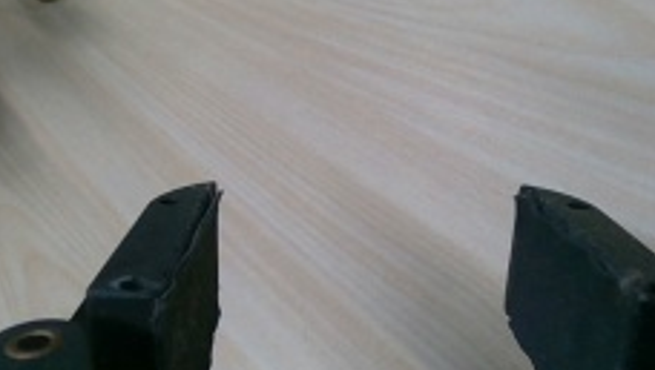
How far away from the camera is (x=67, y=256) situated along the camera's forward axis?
8.69 inches

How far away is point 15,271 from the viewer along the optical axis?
0.229 m

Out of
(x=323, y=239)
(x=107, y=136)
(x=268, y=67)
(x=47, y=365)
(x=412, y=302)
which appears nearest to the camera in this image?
(x=47, y=365)

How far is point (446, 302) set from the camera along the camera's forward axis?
0.499 feet

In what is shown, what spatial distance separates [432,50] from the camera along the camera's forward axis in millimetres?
194

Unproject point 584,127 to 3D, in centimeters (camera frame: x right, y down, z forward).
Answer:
(6.4, -1.4, 15.9)

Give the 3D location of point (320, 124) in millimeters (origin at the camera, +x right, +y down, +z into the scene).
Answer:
(-2, -19, 199)

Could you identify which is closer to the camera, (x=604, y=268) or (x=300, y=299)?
(x=604, y=268)

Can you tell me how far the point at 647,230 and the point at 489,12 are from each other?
0.275 feet

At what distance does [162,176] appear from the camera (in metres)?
0.220

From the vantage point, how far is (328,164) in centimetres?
18.9

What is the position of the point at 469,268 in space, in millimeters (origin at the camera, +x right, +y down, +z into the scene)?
(35, 20, 154)

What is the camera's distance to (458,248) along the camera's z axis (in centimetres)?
15.8

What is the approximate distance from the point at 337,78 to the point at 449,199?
0.063 m

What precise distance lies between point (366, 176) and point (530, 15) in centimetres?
6.7

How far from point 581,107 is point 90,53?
217mm

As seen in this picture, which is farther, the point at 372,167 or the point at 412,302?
the point at 372,167

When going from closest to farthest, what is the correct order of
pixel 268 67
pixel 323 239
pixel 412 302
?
1. pixel 412 302
2. pixel 323 239
3. pixel 268 67

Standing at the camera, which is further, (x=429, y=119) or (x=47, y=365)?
(x=429, y=119)

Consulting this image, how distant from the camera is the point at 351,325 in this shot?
16.0 cm

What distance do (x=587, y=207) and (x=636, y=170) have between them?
0.065 m

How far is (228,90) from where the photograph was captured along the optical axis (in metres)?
0.227

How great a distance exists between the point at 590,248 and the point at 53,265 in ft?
0.640
